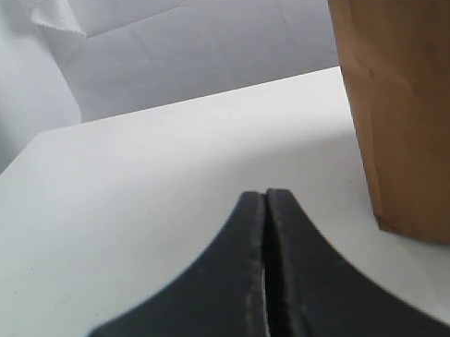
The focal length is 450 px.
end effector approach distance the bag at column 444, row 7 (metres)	0.134
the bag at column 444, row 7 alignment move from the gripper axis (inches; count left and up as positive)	[-3.5, 1.7]
